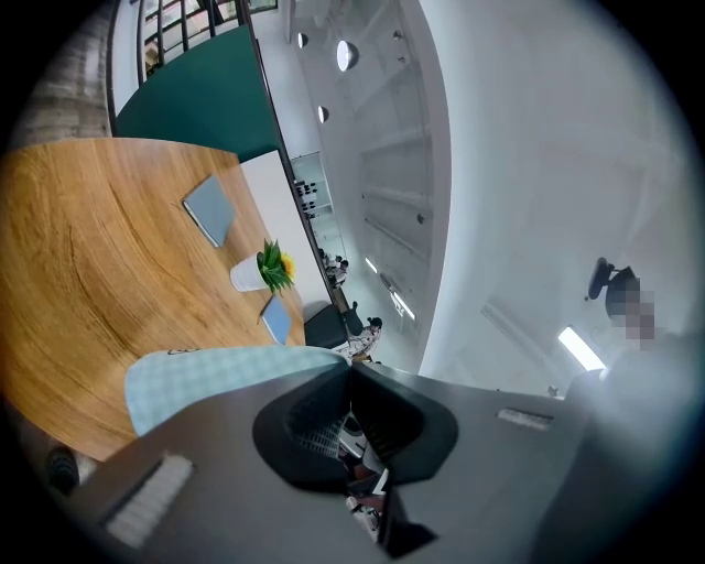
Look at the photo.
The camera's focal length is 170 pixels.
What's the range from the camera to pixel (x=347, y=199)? About 544 cm.
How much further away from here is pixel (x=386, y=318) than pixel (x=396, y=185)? About 172 cm.
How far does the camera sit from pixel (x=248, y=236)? About 60 cm.
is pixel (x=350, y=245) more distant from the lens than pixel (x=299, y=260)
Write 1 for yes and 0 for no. 1
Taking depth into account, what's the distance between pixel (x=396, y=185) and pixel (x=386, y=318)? About 392 cm.
